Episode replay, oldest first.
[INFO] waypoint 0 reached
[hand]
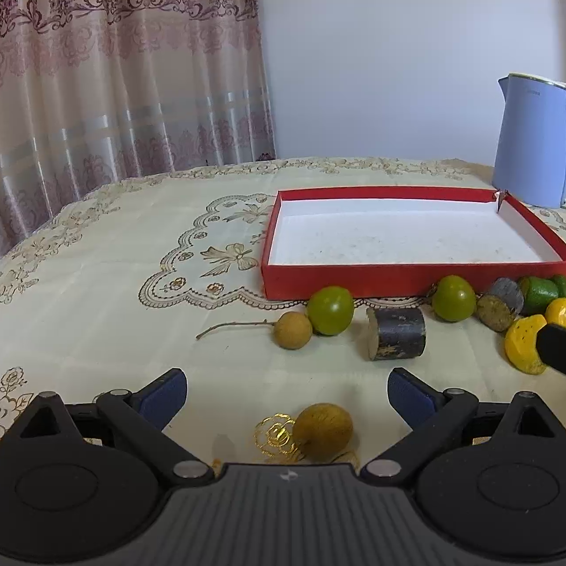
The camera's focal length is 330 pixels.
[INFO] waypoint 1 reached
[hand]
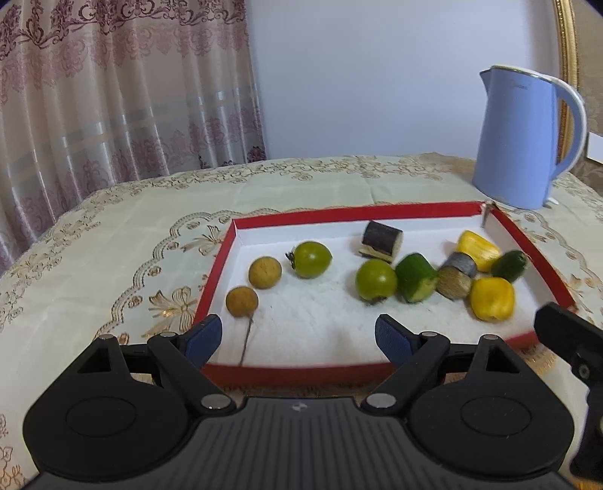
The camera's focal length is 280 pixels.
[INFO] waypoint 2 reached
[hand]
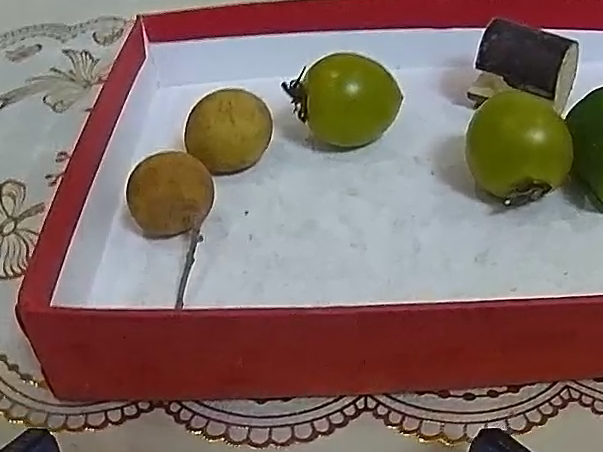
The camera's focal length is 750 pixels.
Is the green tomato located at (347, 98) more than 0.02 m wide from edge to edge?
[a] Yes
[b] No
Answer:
a
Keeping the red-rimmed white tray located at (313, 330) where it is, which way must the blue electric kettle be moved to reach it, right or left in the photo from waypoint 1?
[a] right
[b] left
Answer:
b
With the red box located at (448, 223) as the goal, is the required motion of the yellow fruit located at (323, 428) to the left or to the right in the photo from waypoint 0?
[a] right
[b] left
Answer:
a
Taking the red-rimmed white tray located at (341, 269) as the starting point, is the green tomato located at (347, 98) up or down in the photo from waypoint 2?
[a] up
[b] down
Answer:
a
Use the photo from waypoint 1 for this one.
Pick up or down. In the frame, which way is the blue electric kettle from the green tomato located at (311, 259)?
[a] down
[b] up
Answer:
b
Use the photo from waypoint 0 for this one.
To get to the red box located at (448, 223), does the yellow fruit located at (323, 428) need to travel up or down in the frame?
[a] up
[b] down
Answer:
a
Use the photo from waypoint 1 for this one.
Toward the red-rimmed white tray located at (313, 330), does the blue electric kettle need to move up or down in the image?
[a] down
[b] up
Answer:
a
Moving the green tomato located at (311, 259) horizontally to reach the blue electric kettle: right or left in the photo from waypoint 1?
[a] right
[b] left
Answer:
a
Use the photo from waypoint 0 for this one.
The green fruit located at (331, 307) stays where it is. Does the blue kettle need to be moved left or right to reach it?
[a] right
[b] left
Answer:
b
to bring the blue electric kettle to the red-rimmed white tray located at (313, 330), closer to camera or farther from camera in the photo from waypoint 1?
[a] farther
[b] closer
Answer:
b
